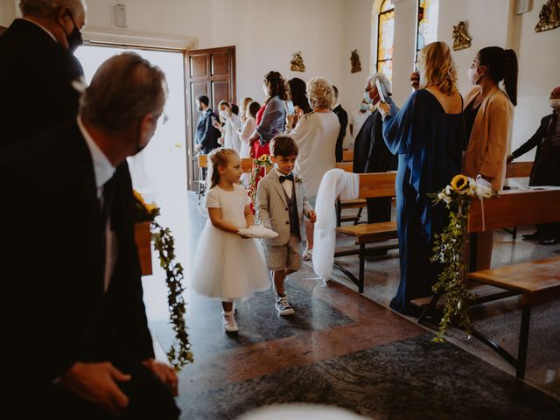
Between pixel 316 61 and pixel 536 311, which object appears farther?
pixel 316 61

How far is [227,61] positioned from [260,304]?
7.11m

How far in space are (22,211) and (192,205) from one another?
25.5 feet

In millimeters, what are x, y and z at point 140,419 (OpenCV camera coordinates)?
(-375, 563, 1186)

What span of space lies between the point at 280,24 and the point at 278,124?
680 centimetres

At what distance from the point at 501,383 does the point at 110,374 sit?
2.20 meters

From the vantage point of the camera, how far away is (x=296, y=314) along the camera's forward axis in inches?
137

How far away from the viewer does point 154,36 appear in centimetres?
961

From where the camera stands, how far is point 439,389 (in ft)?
7.88

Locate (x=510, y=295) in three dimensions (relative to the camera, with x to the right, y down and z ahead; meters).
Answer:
(1.78, 0.66, 3.41)

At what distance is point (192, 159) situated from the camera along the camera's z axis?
10.1 m

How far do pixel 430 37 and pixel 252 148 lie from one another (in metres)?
5.55

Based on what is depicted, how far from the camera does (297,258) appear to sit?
3410mm

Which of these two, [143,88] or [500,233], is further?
[500,233]

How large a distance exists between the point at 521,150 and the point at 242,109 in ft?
15.6

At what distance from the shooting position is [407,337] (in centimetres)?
306

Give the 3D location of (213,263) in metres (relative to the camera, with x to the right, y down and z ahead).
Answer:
(-0.45, 0.37, 3.04)

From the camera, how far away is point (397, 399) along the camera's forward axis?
2.31m

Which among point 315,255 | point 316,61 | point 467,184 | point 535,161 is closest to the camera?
point 467,184

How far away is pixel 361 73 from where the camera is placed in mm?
11453

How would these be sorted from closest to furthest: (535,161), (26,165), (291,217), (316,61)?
1. (26,165)
2. (291,217)
3. (535,161)
4. (316,61)

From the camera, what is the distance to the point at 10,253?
972 mm

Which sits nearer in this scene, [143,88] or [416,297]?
[143,88]
